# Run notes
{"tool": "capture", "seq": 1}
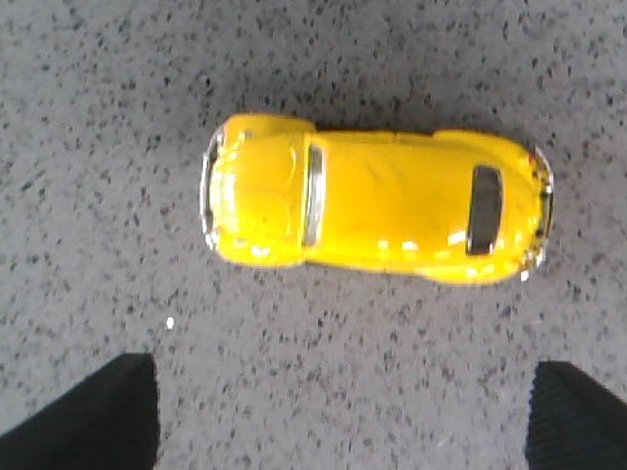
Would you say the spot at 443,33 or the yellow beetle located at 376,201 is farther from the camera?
The spot at 443,33
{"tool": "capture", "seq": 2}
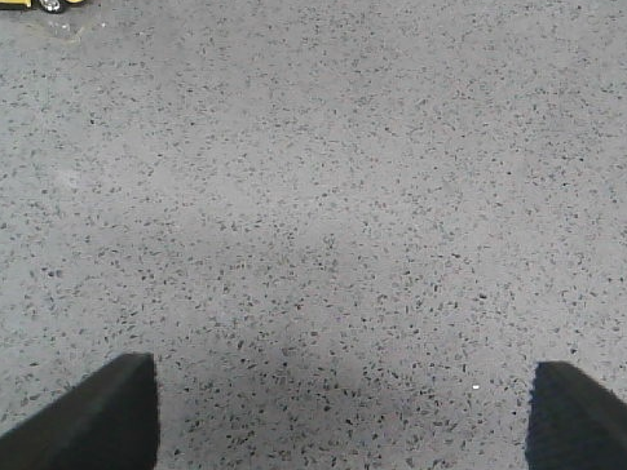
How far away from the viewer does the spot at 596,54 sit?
Approx. 37.2 centimeters
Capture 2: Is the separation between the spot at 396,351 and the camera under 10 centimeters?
No
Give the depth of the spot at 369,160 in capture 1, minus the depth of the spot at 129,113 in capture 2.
-17.3 centimeters
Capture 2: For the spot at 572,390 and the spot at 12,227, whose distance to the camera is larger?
The spot at 12,227
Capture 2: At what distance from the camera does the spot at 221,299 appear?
Approx. 29.3 centimeters
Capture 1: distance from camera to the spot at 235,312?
Approx. 22.4 centimeters
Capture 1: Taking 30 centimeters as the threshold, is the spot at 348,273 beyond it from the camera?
No
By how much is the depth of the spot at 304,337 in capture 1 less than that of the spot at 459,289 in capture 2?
7.2 centimeters
